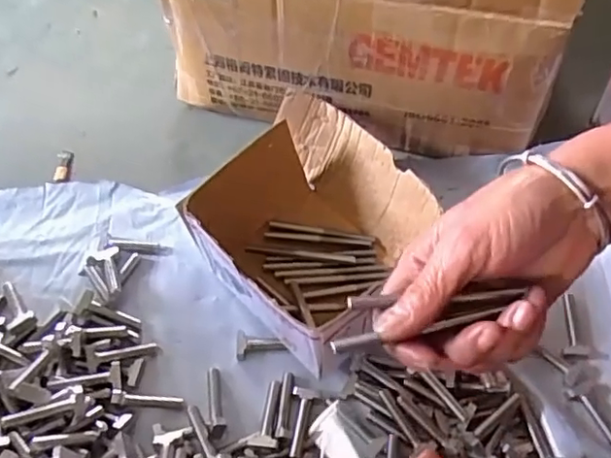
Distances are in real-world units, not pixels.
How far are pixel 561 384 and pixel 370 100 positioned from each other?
0.276 metres

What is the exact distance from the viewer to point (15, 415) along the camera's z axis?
408 millimetres

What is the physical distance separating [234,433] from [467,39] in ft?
1.121

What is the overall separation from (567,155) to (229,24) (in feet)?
1.044

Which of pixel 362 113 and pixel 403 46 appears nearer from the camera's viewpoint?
pixel 403 46

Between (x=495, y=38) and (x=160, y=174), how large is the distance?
32.2 centimetres

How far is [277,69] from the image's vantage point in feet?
1.723

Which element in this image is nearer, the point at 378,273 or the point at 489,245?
the point at 489,245

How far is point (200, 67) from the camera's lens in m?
0.560

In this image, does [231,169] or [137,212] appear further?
[137,212]

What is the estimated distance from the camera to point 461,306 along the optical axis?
0.300 meters

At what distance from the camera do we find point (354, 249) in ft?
1.684

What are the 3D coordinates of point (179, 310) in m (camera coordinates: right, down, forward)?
(-0.106, 0.068, 0.501)

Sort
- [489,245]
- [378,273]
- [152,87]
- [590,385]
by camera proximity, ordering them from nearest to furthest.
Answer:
[489,245] < [590,385] < [378,273] < [152,87]

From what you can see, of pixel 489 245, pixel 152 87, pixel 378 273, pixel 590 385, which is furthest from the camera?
pixel 152 87

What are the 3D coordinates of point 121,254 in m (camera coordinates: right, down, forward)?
(-0.162, 0.023, 0.529)

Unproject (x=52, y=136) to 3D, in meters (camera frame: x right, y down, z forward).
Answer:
(-0.259, -0.095, 0.614)

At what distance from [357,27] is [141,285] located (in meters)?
0.279

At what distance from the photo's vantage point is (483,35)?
441 millimetres

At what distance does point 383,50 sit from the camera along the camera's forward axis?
0.479 meters

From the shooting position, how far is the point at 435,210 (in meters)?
0.455

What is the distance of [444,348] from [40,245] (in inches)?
15.78

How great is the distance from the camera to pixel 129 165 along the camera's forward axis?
58.4 cm
